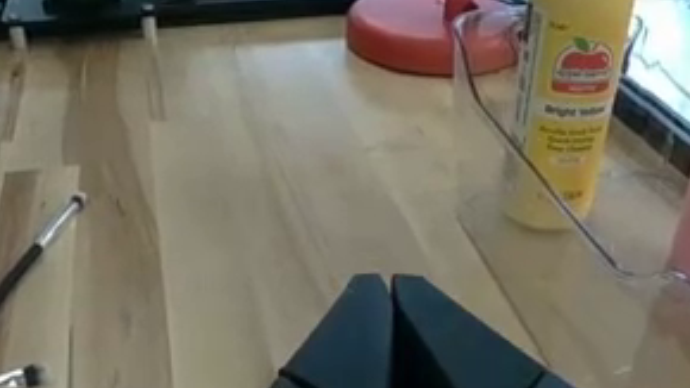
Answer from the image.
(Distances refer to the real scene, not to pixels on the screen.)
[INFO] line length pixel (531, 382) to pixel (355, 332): 20 millimetres.
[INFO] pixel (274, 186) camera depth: 458 millimetres.
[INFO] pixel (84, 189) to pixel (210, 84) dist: 156 millimetres.
